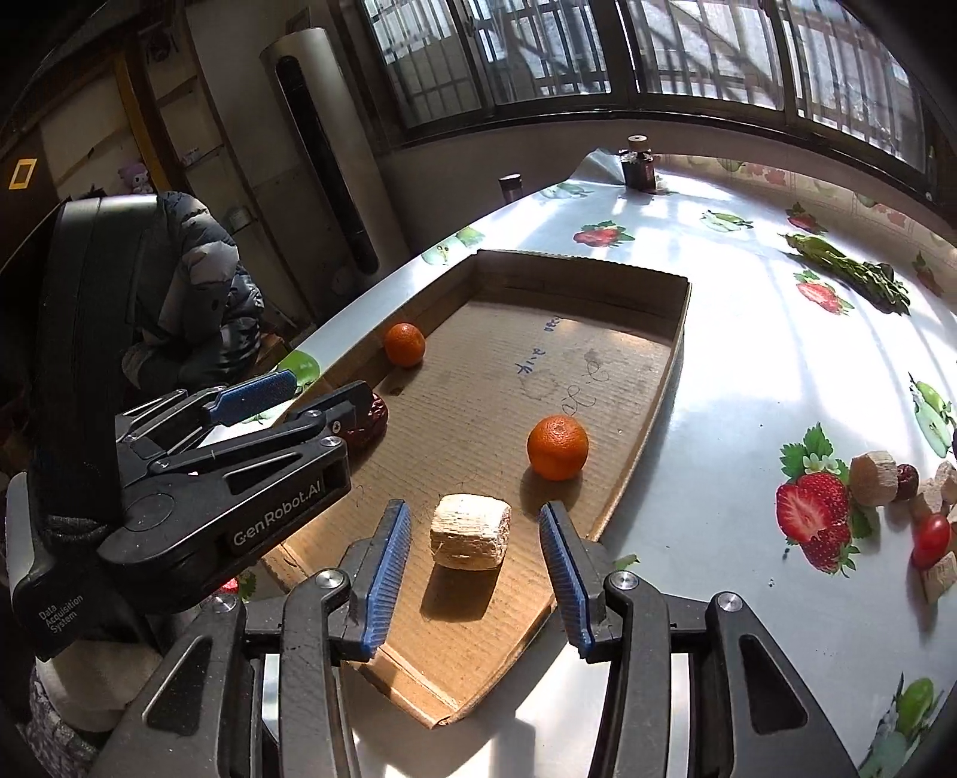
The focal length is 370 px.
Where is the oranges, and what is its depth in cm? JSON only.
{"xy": [404, 344], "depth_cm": 26.5}
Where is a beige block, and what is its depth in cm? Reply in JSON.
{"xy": [470, 530], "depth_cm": 14.6}
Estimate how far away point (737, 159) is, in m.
0.704
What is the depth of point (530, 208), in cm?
45.8
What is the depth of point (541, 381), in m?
0.235
